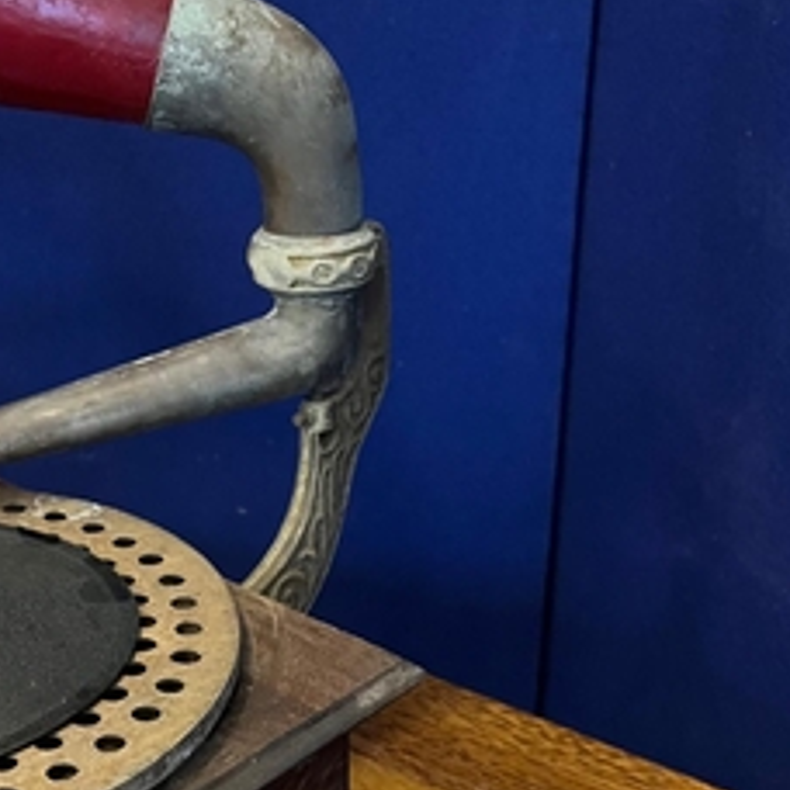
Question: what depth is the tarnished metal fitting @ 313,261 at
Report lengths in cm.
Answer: Around 95.5cm

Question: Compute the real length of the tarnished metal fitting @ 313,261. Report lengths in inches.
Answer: Around 2.0in

